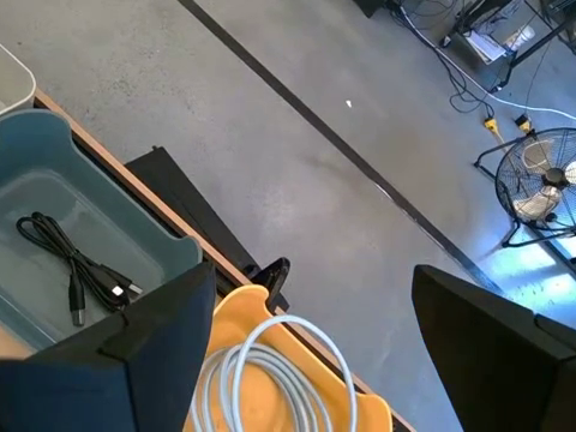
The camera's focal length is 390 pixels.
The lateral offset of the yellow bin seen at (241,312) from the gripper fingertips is 2 inches to the left.
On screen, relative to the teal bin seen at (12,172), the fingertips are lower.
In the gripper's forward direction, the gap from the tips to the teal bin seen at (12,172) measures 10 inches.
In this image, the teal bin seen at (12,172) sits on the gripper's left.
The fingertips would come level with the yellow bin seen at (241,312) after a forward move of 9 inches.
